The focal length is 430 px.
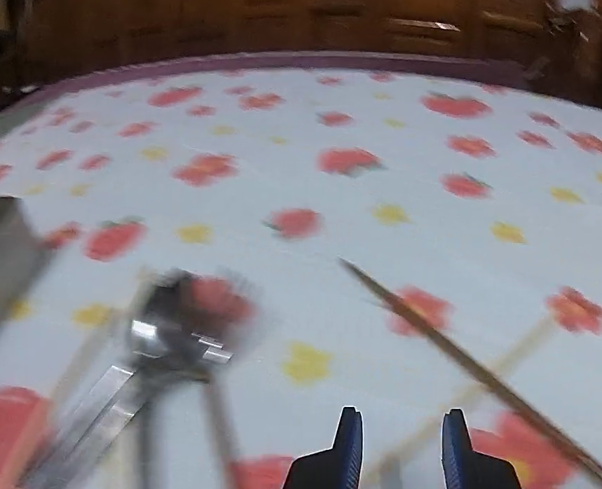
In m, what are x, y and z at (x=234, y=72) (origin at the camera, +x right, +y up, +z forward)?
(-0.116, 0.273, 0.648)

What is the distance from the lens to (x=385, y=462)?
15.8cm

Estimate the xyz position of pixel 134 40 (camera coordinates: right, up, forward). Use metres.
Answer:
(-0.655, 0.767, 1.407)

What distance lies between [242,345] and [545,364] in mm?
155

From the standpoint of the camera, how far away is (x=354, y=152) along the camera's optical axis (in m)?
0.38

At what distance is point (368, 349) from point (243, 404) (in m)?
0.07

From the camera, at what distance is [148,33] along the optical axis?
4.512ft

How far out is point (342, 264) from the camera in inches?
10.14

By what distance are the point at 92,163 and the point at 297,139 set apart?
234mm

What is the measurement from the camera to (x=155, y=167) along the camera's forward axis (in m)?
0.40

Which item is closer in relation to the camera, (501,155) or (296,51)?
(501,155)

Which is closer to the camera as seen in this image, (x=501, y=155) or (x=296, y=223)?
(x=296, y=223)

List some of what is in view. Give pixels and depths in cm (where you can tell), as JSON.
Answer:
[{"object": "dark chopstick", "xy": [496, 384], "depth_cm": 17.9}, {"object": "light chopstick", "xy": [461, 398]}]

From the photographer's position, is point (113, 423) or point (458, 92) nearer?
point (113, 423)

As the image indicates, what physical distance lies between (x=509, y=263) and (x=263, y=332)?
154mm

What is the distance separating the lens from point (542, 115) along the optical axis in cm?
44.5

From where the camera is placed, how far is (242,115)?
478 millimetres

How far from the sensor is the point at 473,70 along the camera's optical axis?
95.3 cm
